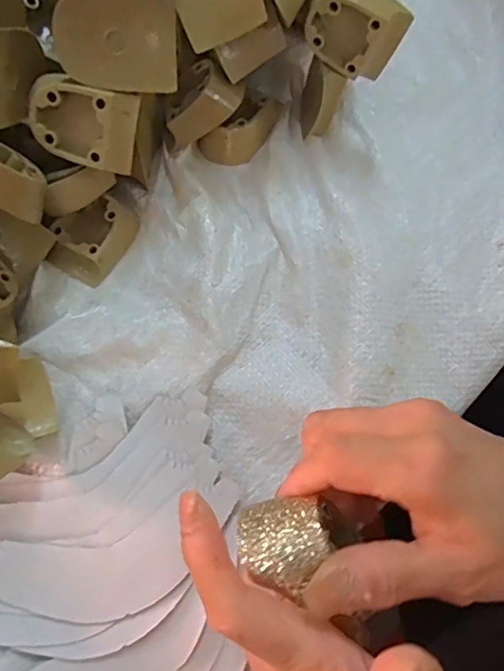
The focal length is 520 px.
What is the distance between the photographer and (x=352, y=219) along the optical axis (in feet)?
1.00

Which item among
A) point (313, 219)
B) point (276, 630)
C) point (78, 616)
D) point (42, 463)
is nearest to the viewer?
point (276, 630)

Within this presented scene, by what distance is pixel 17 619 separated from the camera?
0.775 feet

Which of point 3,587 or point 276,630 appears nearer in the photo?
point 276,630

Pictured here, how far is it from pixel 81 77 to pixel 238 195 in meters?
0.11

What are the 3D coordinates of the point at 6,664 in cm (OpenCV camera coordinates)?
(-11.3, 15.1, 22.7)

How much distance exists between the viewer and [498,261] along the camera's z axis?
1.022ft

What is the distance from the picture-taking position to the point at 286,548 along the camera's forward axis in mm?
173

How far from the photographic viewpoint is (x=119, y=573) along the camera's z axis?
0.24 meters

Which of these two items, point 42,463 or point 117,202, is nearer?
point 42,463

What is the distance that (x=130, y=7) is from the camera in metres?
0.26

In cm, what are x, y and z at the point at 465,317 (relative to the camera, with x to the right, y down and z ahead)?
(12.2, -1.0, 29.7)

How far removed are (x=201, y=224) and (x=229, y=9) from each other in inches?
4.18

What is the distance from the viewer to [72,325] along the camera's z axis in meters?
0.29

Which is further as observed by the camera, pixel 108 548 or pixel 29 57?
pixel 29 57

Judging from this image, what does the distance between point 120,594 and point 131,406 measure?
93 mm

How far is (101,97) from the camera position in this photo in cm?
26.6

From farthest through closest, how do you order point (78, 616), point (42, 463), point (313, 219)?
point (313, 219) → point (42, 463) → point (78, 616)

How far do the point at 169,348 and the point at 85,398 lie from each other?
54mm

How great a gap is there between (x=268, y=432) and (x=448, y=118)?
23.7cm

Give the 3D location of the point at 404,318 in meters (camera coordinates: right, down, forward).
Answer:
(0.086, -0.009, 0.291)

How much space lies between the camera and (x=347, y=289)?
0.956 feet

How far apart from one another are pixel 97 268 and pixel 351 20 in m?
0.19
